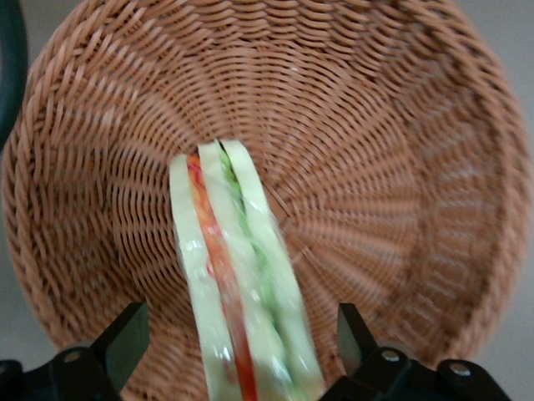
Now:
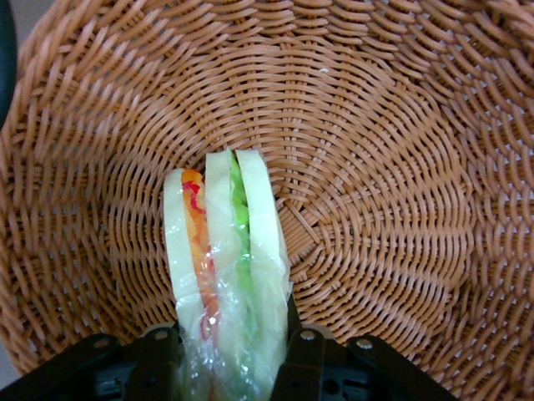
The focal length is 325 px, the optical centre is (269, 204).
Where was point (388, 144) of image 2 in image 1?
[348, 132]
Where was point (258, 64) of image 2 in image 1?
[238, 64]
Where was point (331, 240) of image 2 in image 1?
[301, 213]
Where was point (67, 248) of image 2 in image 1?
[77, 221]
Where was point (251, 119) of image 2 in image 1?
[233, 110]
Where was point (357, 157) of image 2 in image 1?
[321, 142]
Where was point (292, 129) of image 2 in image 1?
[267, 118]
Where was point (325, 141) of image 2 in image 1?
[295, 129]
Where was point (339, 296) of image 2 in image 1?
[310, 263]
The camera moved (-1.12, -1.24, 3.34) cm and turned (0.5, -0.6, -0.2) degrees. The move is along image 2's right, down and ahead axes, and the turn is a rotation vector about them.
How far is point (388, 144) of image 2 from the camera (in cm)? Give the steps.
In image 1: (348, 132)
Lens distortion: small
Without the rotation = (348, 132) rotated by (-0.5, 0.6, 0.2) degrees = (352, 135)
Shift in x = 352 - 388 = -36 px
Pixels from centre = 352 - 269 = 83 px
Depth = (focal length * move right - pixels from centre * move ahead) / shift = (325 * (-1.12) - 83 * 3.34) / (-36) = (-364 - 277.22) / (-36) = -641.22 / (-36) = 17.8 cm
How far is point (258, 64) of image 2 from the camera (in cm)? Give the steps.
In image 1: (238, 64)
Lens distortion: small
Without the rotation = (238, 64) rotated by (-0.5, 0.6, 0.2) degrees = (242, 67)
Shift in x = 242 - 258 = -16 px
Pixels from centre = 242 - 269 = -27 px
Depth = (focal length * move right - pixels from centre * move ahead) / shift = (325 * (-1.12) - (-27) * 3.34) / (-16) = (-364 - (-90.18)) / (-16) = -273.82 / (-16) = 17.1 cm
